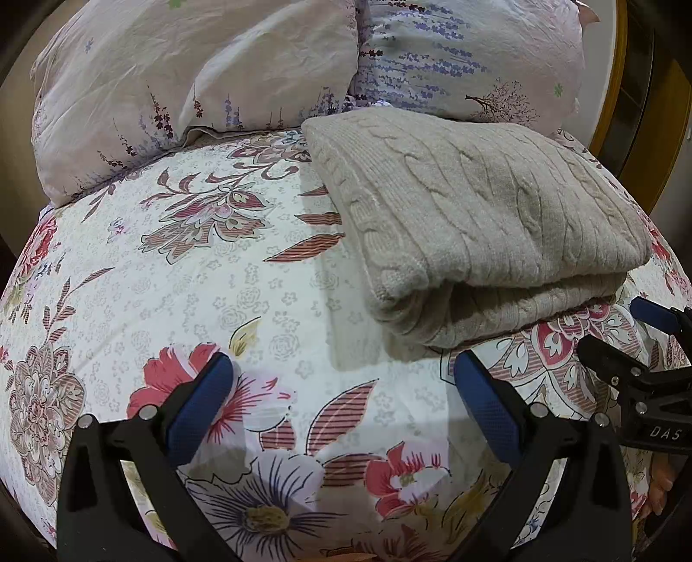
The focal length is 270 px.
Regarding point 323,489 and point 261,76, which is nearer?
point 323,489

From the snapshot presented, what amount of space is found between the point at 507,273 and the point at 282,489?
0.406ft

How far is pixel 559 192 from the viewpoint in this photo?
9.6cm

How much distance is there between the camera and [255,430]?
0.301ft

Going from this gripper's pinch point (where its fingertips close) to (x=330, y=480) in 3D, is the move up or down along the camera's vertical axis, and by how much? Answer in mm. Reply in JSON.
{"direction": "down", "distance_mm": 39}

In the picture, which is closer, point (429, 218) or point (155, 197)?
point (429, 218)

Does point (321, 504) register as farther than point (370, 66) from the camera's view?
No

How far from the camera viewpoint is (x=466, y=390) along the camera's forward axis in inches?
3.68

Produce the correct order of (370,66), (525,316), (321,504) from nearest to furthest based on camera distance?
(321,504)
(525,316)
(370,66)

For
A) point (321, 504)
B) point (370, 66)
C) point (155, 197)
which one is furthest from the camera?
point (370, 66)

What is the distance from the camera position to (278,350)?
0.113 meters

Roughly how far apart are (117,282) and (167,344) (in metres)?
0.079

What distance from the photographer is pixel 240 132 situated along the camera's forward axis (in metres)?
0.259

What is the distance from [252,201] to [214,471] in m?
0.172

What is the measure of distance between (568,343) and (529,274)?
0.061 m

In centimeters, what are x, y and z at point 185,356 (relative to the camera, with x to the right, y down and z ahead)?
(-7.6, 3.5, 10.8)

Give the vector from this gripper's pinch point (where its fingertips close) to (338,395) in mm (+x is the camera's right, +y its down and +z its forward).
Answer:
(-3, 10, -28)

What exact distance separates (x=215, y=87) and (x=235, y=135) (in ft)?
0.223

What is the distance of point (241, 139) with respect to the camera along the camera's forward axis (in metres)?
0.252

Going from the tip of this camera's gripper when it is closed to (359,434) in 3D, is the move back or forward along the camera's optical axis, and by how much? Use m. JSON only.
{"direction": "back", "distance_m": 0.038}

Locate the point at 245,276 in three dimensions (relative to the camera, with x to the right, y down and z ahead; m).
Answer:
(-0.055, -0.004, 0.139)

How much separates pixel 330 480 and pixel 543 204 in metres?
0.150

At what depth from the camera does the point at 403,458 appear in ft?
0.281

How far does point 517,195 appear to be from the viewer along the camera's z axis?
0.319ft

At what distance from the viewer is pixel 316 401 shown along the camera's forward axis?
0.100 meters

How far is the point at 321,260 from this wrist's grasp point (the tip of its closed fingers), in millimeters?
51

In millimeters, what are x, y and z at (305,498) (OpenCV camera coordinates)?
(-15, 81, 76)
